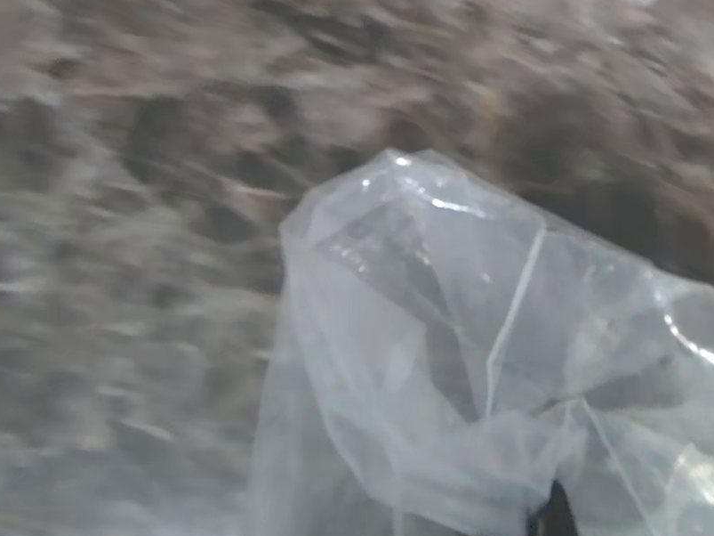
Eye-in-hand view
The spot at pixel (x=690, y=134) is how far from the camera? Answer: Around 9.4 centimeters.
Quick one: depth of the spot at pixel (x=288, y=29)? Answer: Estimated at 10.2 centimeters.
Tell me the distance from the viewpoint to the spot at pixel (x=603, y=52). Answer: Estimated at 9.5 centimeters.
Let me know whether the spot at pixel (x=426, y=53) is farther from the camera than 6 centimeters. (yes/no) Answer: yes
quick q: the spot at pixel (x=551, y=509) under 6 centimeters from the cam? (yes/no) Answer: no
